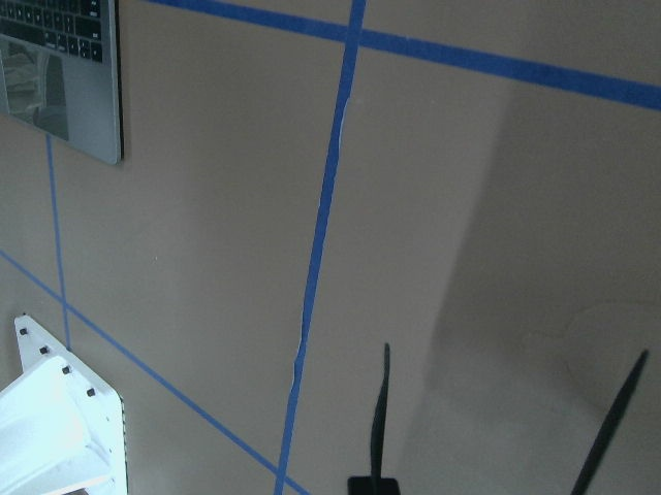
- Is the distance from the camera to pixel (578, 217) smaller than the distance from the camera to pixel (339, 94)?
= yes
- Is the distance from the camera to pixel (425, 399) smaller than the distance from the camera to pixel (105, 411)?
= yes
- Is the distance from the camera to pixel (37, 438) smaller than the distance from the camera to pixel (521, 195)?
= no
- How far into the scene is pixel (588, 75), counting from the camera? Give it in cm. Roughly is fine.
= 23
